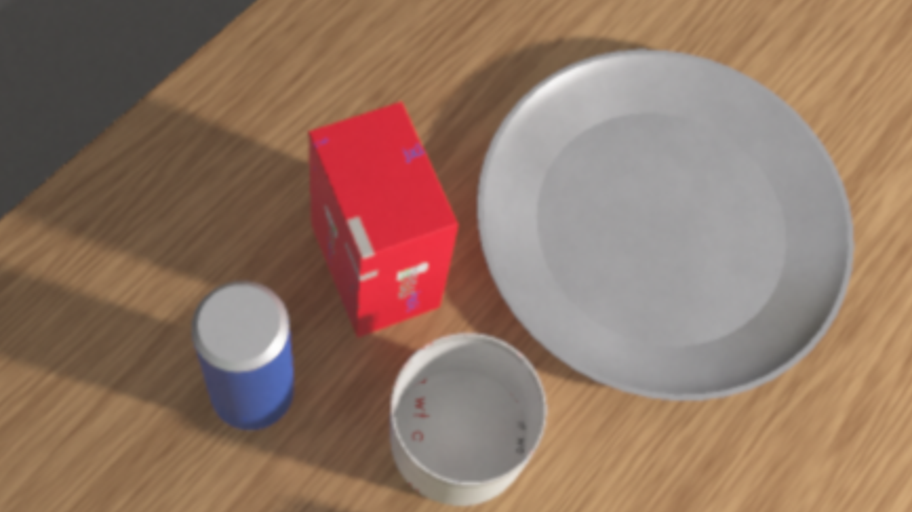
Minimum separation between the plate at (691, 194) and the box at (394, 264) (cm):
3.7
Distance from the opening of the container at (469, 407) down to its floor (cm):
6.5
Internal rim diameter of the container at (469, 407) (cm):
9.2
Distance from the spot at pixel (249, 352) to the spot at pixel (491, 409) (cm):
19.8
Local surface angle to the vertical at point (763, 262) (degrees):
90
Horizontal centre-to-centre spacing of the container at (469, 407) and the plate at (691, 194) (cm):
21.1
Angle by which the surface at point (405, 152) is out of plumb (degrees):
90
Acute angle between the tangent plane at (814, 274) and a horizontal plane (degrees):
24
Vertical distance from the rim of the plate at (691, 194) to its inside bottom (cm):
1.8
